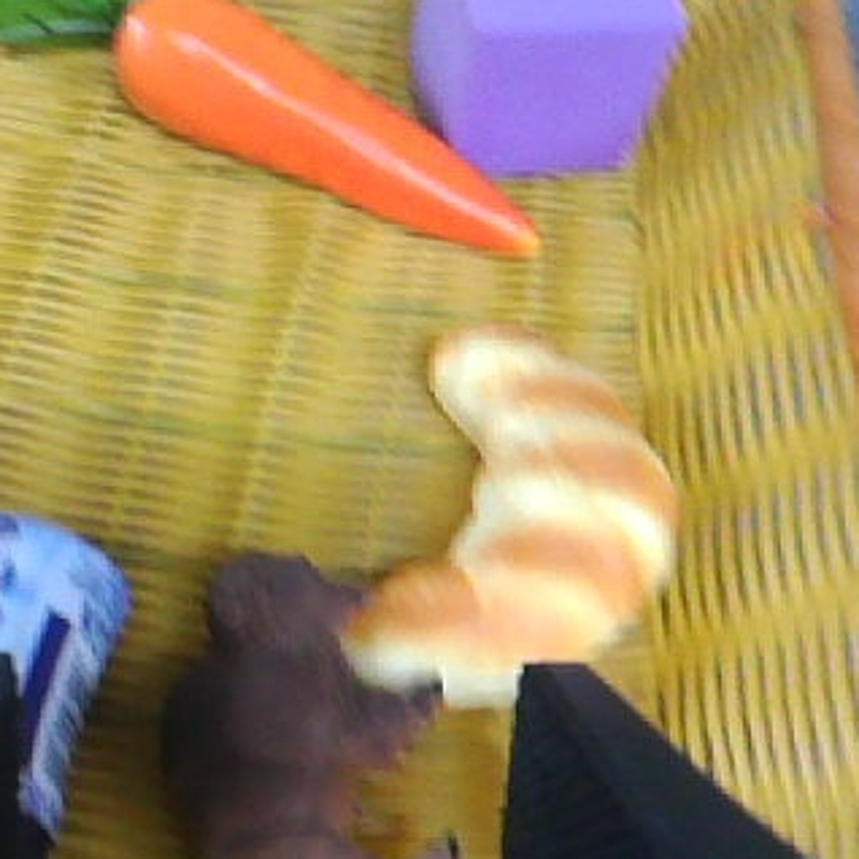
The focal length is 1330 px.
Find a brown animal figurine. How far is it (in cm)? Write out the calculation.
Position in the image: (271, 730)
Endpoints: (171, 783), (397, 757)
Size in pixels = √((397 - 171)² + (783 - 757)²) = 227 px
True size ≈ 4.9 cm
Distance from the camera = focal length × true size / size in pixels = 1330 × 4.9 / 227 = 28.7 cm
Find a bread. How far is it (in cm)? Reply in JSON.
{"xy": [560, 555], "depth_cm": 30.4}
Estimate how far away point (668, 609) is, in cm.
33.4
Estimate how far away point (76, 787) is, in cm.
30.1
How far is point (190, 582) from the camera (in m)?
0.334
